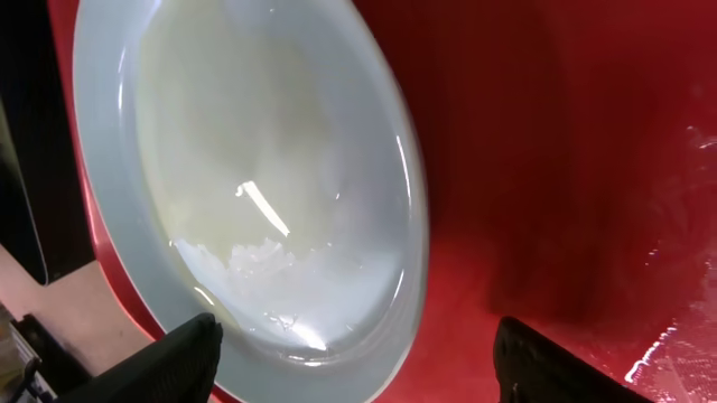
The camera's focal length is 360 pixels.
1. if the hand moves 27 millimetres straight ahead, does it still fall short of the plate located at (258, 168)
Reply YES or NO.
YES
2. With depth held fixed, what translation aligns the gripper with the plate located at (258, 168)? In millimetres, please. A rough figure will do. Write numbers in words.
thirty-five millimetres left; twenty-seven millimetres up
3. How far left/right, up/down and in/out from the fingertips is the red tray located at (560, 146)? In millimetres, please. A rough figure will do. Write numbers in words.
forty-eight millimetres right; forty-eight millimetres up; ten millimetres forward
